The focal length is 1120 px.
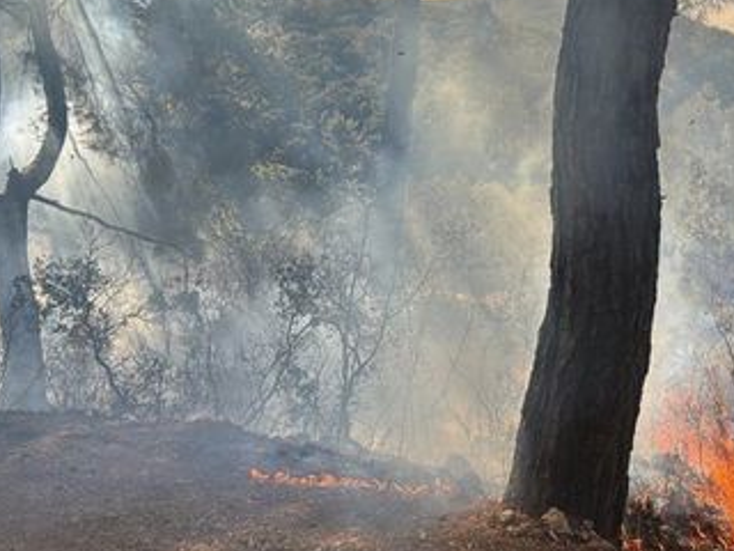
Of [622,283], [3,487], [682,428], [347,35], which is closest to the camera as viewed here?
[622,283]

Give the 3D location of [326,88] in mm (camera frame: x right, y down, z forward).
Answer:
(-1021, -4871, 29328)

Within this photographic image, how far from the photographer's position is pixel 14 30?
18.8 meters

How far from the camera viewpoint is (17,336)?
13934mm

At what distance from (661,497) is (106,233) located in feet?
51.5

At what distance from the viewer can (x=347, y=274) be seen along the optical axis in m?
18.7

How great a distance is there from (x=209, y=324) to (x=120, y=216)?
2672 millimetres

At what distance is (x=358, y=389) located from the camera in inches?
807

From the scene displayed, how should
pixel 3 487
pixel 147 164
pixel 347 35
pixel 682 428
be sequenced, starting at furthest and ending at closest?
pixel 347 35, pixel 147 164, pixel 682 428, pixel 3 487

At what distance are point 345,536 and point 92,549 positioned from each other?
49.8 inches

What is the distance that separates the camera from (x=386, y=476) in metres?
8.19

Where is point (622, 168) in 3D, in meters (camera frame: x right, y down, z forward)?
(1.30, -0.54, 5.57)

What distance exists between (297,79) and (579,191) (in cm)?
1981

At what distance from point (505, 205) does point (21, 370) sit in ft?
50.0

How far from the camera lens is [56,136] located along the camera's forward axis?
569 inches

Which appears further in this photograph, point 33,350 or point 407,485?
point 33,350

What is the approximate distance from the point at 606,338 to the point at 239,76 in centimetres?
1644

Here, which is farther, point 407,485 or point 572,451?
point 407,485

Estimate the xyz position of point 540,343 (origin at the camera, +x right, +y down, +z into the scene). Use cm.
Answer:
(92, 36, 587)

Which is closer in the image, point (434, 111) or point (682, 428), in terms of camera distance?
point (682, 428)

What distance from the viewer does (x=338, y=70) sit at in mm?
33382

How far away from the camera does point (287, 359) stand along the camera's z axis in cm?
1785

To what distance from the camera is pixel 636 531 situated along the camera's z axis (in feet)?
24.7
